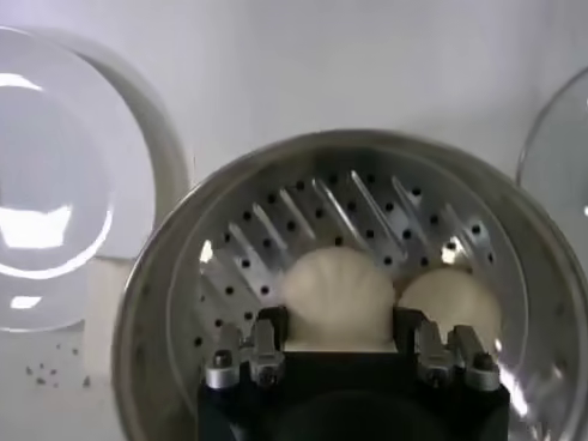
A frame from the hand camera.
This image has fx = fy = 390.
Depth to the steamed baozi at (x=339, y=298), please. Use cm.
Approximately 21.8 cm
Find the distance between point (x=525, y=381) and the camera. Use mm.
Approximately 285 mm
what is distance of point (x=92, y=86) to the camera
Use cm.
Approximately 41.7 cm
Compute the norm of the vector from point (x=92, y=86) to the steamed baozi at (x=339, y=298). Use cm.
Approximately 35.5 cm
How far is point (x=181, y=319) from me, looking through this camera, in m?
Approximately 0.311 m
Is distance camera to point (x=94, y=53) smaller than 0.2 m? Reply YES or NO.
NO
